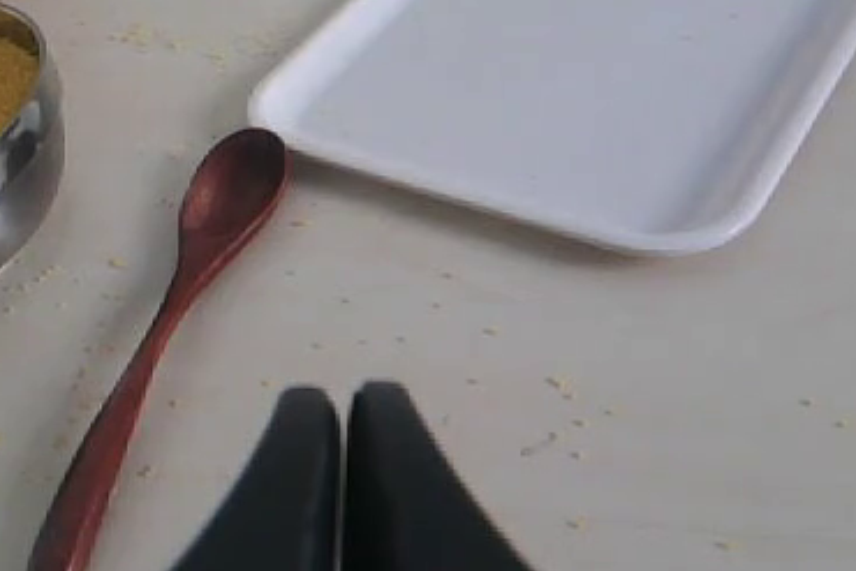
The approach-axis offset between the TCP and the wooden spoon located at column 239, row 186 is 0.28 meters.
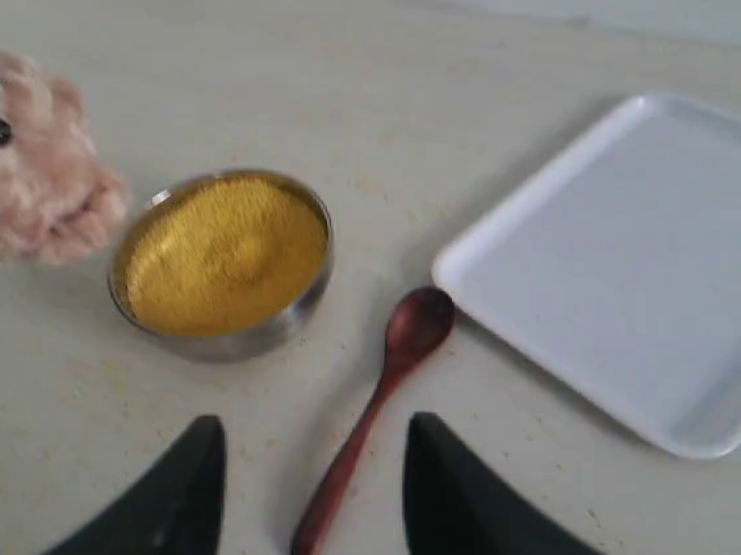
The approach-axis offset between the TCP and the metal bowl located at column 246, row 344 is 0.23 meters.
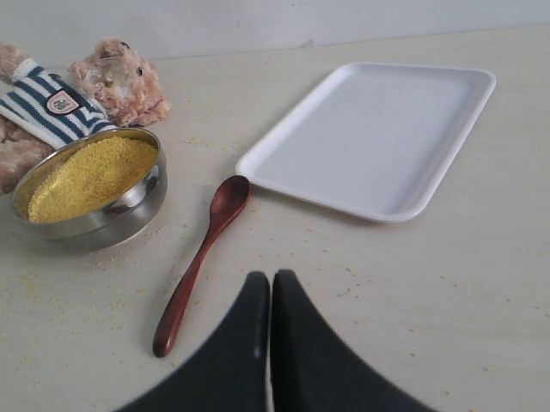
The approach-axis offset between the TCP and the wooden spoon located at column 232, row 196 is 0.28 meters.
